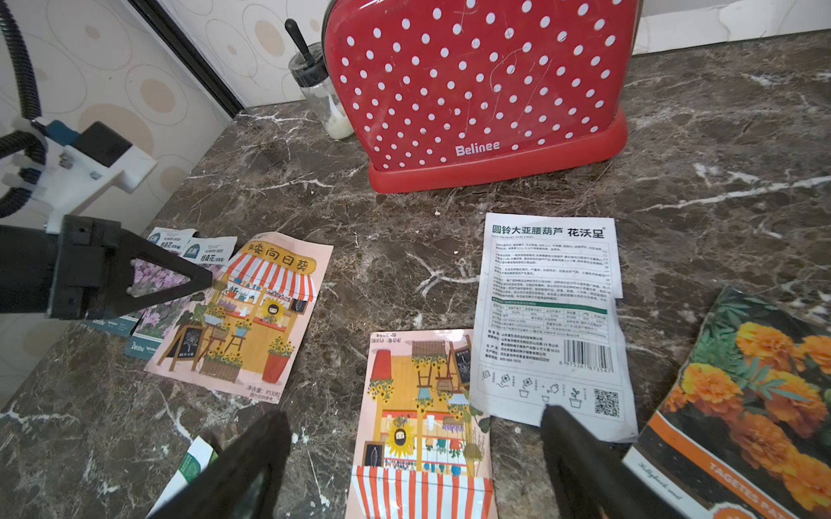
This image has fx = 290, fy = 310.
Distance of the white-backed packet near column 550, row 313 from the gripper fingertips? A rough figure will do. 0.18 m
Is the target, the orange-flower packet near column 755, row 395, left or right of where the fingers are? Right
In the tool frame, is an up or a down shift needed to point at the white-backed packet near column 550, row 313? Down
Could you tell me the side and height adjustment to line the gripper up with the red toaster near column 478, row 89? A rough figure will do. Right: 0.05 m, up: 0.10 m
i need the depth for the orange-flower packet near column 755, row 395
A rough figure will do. 0.18 m
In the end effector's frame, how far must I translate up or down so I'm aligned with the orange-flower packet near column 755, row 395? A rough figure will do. Down: 0.06 m
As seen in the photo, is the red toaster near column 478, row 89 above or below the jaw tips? Above
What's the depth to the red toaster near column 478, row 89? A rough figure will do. 0.24 m
